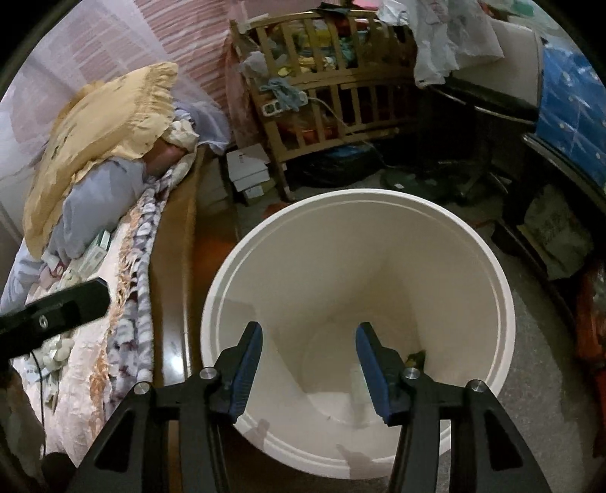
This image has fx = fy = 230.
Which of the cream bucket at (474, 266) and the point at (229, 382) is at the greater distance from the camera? cream bucket at (474, 266)
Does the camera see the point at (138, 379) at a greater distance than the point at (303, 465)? Yes
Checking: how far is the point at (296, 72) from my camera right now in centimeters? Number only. 63.7
